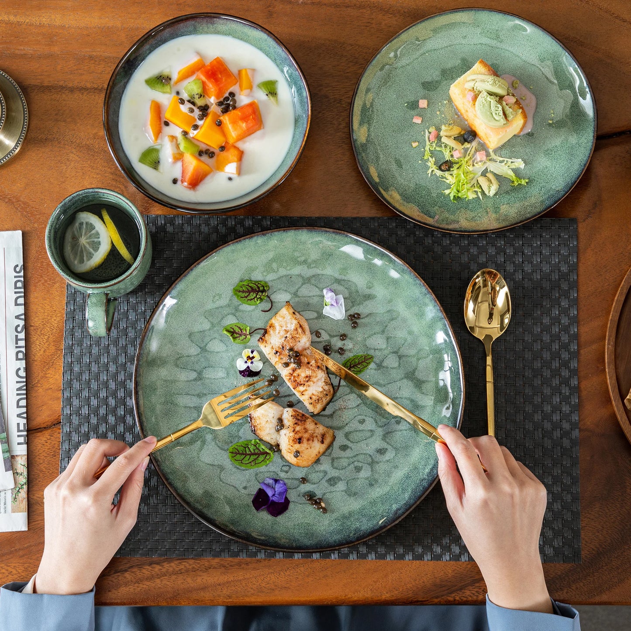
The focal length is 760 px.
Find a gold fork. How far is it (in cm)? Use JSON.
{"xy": [221, 411], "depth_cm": 64.7}
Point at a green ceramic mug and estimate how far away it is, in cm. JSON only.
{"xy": [98, 288], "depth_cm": 60.9}
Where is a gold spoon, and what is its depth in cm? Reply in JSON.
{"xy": [488, 322], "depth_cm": 66.8}
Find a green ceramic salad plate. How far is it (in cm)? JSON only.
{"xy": [358, 425], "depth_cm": 66.1}
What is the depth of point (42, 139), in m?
0.68
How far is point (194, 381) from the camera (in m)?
0.66
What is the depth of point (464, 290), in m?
0.68
